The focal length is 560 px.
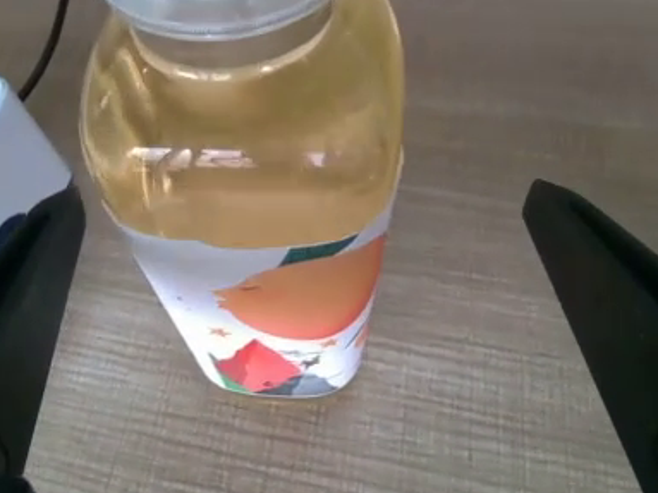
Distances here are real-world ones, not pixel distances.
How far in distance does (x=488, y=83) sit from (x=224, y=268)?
0.744 ft

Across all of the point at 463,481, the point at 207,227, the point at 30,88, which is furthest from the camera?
the point at 30,88

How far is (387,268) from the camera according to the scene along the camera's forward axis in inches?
9.17

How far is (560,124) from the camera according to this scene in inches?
10.77

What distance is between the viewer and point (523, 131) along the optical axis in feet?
0.889

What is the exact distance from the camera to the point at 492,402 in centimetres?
20.7

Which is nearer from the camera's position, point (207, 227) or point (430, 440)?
point (207, 227)

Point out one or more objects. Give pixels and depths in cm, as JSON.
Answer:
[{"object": "bottle", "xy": [249, 215], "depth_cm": 8.9}]

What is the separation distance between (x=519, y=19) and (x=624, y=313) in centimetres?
26.0

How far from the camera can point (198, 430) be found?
19.7 centimetres

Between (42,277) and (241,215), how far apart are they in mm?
34

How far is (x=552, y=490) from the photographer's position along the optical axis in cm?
19.4

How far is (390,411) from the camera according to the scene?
0.670 feet

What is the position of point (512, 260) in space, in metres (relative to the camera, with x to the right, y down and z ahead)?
(0.073, 0.005, 0.237)

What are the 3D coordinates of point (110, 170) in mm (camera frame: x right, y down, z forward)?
(-35, -12, 88)

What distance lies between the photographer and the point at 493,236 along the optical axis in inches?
9.52

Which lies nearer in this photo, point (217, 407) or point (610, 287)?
point (610, 287)
